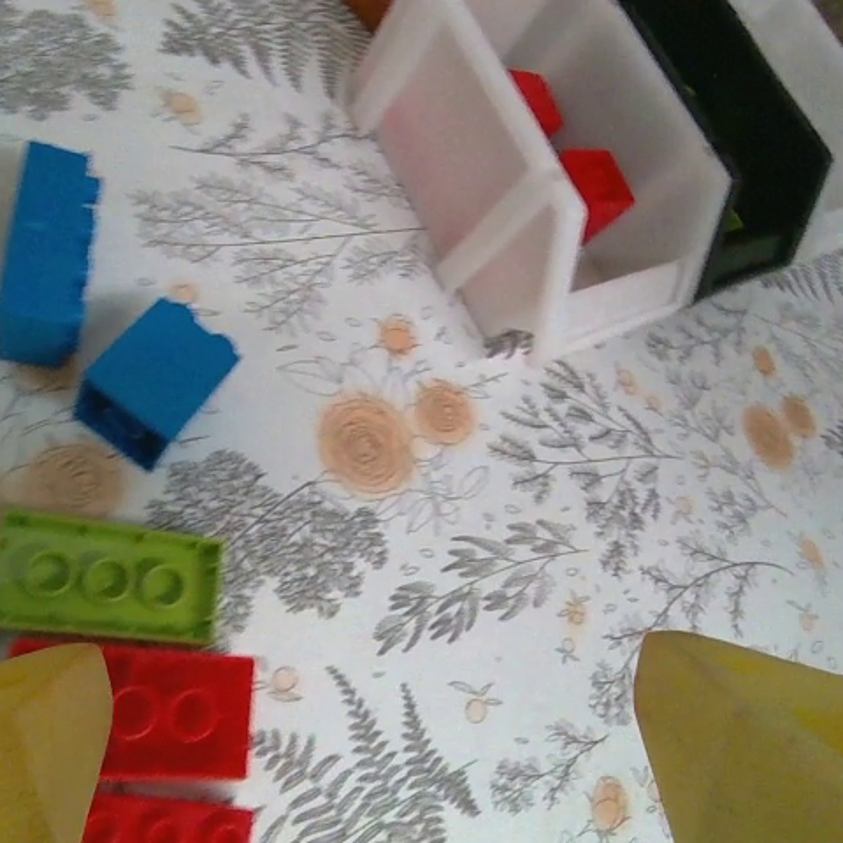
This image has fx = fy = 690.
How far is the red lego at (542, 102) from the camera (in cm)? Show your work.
Physical size ~ 3.4 cm
Edges: (523, 71), (557, 128)
Size in the image = sqrt((557 - 523)**2 + (128 - 71)**2) = 66 px
Depth = focal length * physical size / size in the image = 690 * 3.4 / 66 = 35.5 cm
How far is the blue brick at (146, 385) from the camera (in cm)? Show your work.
Physical size ~ 4.6 cm
Edges: (105, 437), (196, 324)
Size in the image = sqrt((196 - 105)**2 + (437 - 324)**2) = 145 px
Depth = focal length * physical size / size in the image = 690 * 4.6 / 145 = 21.9 cm
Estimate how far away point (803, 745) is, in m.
0.062
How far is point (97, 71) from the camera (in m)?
0.275
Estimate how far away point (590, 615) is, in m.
0.283
